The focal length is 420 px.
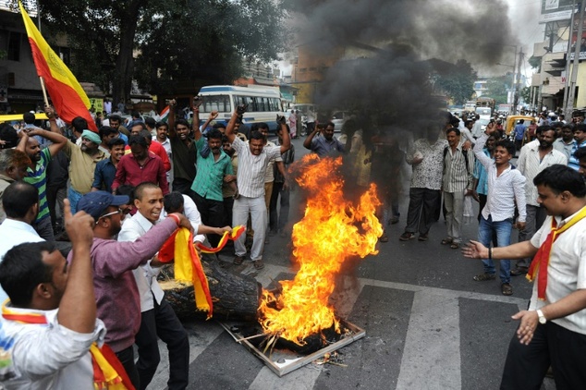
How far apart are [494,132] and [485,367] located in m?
5.30

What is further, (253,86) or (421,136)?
(253,86)

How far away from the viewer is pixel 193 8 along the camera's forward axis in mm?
18984

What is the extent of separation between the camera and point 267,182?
23.4 ft

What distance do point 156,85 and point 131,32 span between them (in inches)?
278

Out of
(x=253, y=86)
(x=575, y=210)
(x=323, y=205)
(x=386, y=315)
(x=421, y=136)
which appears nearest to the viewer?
(x=575, y=210)

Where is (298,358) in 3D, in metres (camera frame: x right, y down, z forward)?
(0.05, 1.49, 3.85)

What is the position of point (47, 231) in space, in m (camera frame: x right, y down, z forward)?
(-2.74, 0.41, 4.73)

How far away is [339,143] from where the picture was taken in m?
7.57

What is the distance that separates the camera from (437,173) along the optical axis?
7.02m

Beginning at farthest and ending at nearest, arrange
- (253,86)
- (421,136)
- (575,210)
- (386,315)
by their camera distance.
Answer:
(253,86) > (421,136) > (386,315) > (575,210)

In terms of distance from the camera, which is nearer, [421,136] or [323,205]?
[323,205]

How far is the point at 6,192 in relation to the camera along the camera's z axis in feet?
9.91

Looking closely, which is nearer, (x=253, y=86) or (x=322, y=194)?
(x=322, y=194)

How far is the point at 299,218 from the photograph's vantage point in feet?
24.6

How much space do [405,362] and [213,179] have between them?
362 centimetres

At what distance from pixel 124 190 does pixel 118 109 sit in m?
18.2

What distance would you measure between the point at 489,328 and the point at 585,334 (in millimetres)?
1965

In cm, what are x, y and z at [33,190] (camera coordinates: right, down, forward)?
(-189, -3, 309)

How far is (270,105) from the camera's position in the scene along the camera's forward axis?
2461cm

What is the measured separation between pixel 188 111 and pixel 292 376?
1473 centimetres

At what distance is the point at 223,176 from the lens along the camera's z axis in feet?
20.6

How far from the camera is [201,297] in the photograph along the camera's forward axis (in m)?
3.32
